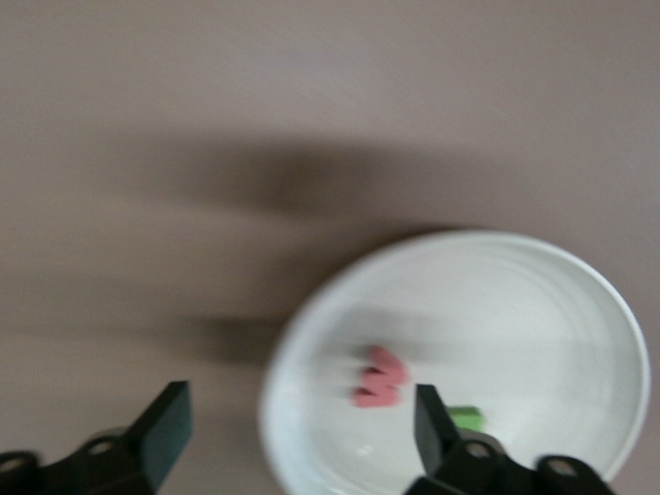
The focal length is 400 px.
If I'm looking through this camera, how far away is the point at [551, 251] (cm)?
About 18.1 cm
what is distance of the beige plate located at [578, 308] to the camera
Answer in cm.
About 20.1 cm
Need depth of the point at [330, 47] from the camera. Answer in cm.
About 17.5 cm
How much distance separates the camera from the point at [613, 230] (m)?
About 0.200 m
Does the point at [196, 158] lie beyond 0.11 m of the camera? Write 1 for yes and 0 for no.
1
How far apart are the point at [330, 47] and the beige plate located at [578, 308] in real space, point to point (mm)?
About 175 mm
